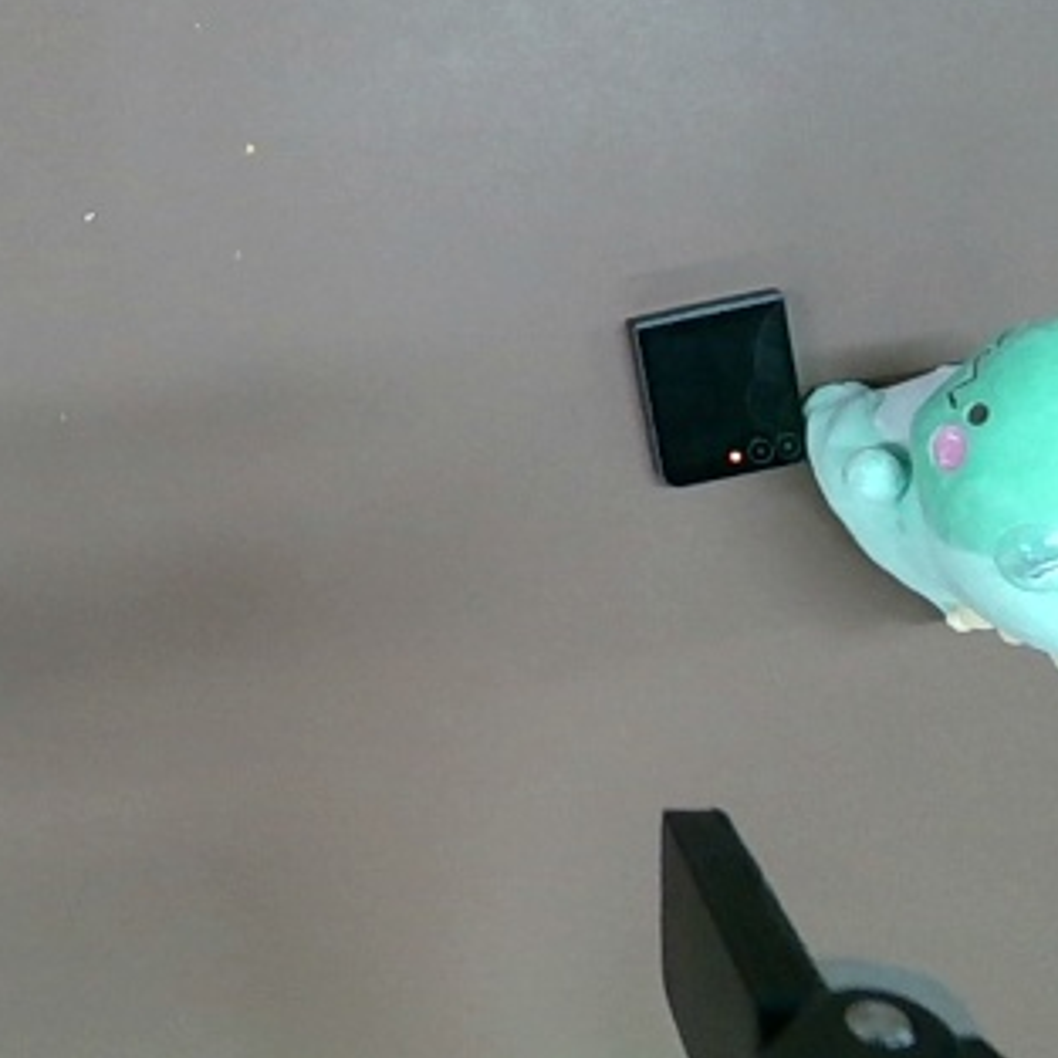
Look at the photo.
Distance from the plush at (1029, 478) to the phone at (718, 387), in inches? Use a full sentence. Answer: Going straight from the phone at (718, 387) to the plush at (1029, 478) covers 7 inches.
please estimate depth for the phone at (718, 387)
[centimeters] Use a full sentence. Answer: Seen from the camera, the phone at (718, 387) lies at a depth of 62 centimeters.
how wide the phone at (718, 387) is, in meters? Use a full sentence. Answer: The physical width of the phone at (718, 387) comes out to 0.07 meters.
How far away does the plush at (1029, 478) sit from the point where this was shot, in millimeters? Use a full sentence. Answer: From the viewpoint of this photo, the plush at (1029, 478) is 457 millimeters away.
